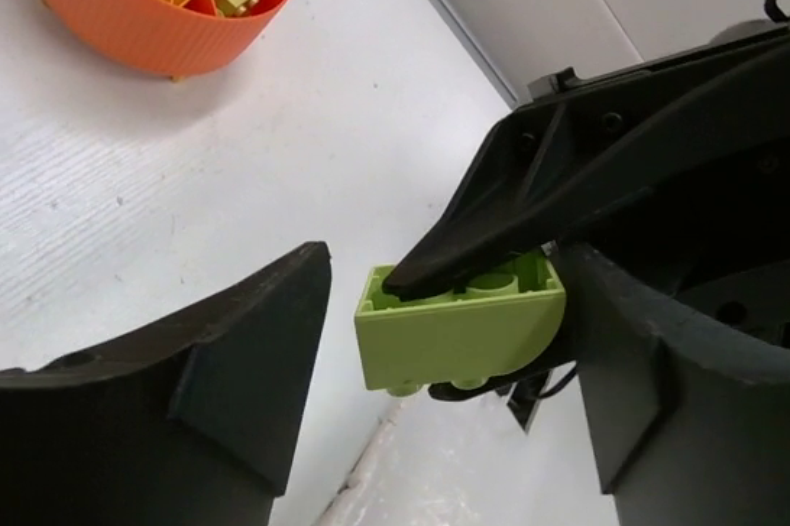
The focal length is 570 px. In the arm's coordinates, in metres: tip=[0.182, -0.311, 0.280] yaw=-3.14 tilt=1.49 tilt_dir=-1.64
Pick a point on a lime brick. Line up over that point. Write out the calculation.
Lime brick: pixel (457, 335)
Going straight down, the gripper lands at: (442, 253)
Offset right in the picture ≈ -0.001 m
Offset up in the picture ≈ -0.025 m
Picture right, in the arm's axes = (cos(yaw), sin(yaw)) = (cos(-3.14), sin(-3.14)) = (-1.000, -0.002)
Picture up, in the arm's axes = (-sin(yaw), cos(yaw)) = (0.002, -1.000)
Move = offset right × picture right + offset up × picture up = -0.001 × (-1.000, -0.002) + (-0.025) × (0.002, -1.000) = (0.001, 0.025) m
Target = tip + move = (0.182, -0.311) + (0.001, 0.025) = (0.183, -0.286) m
Distance to move = √(0.001² + 0.025²) = 0.025 m
Lined up before the move (within 0.02 m)? 0.025 ≥ 0.02, so no
